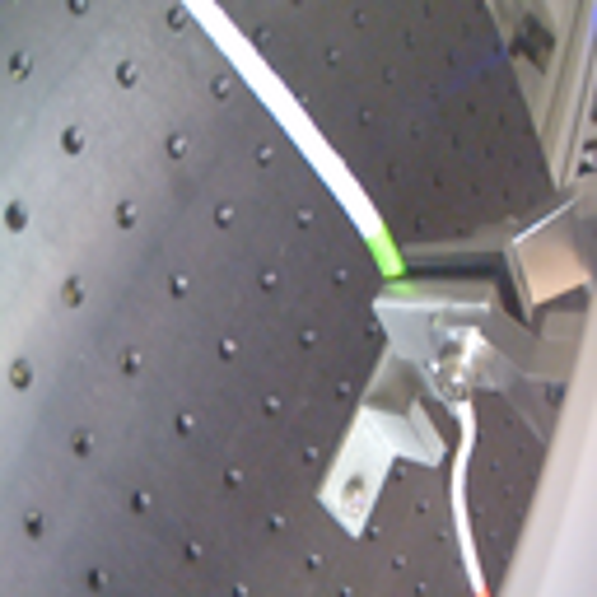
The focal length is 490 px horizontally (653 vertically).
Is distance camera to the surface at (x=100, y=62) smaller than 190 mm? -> Yep
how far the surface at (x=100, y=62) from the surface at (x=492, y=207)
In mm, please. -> 220 mm
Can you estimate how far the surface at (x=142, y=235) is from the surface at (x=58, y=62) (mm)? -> 49 mm
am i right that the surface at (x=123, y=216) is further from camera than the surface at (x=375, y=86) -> Nope
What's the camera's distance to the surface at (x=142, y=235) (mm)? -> 151 mm
